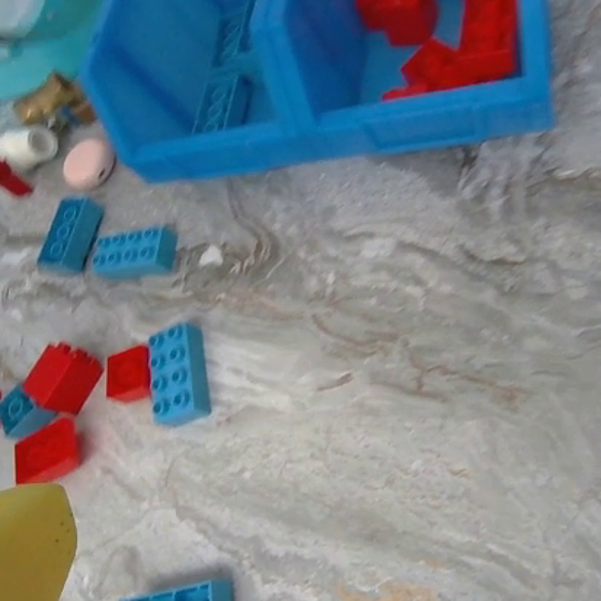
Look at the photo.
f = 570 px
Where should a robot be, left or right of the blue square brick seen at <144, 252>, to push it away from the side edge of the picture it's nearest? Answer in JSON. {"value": "left"}
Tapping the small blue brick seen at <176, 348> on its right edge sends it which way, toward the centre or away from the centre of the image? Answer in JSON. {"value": "away from the centre"}
